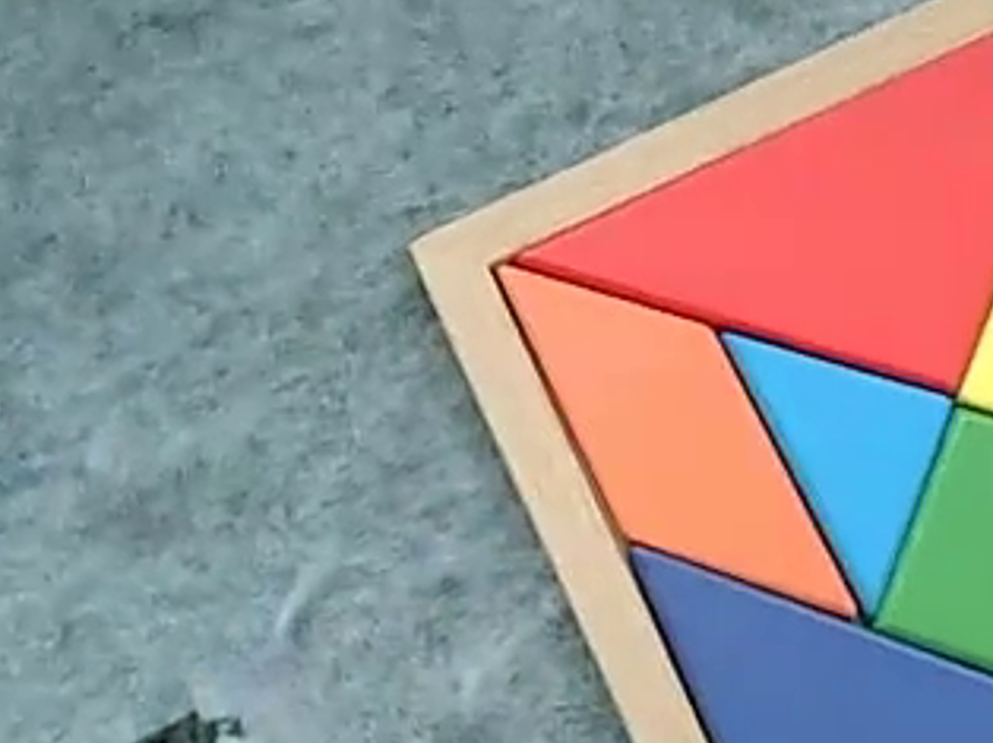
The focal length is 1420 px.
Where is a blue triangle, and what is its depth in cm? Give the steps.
Location: (861, 434)
Edges: (793, 477), (945, 399)
Span in the image = sqrt((945 - 793)**2 + (477 - 399)**2) = 171 px
Physical span ~ 2.4 cm
Distance = focal length * physical span / span in the image = 1420 * 2.4 / 171 = 19.9 cm
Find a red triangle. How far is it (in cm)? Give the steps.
Location: (845, 238)
Edges: (810, 119), (934, 386)
Span in the image = sqrt((934 - 810)**2 + (386 - 119)**2) = 294 px
Physical span ~ 4.6 cm
Distance = focal length * physical span / span in the image = 1420 * 4.6 / 294 = 22.2 cm
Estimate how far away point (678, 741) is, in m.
0.21
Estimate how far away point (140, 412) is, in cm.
24.7
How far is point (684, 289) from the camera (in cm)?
22.0
